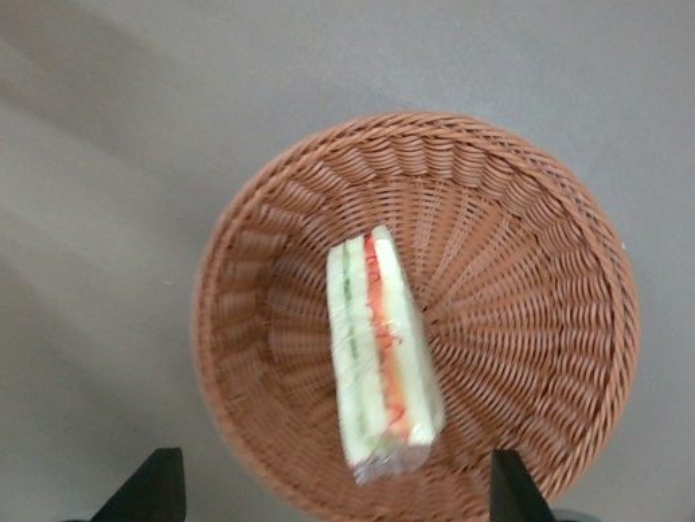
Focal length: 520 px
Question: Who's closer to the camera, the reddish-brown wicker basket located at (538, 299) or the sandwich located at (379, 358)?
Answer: the sandwich

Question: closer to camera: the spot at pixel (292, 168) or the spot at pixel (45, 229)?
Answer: the spot at pixel (292, 168)

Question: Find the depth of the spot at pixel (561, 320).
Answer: roughly 14.2 in

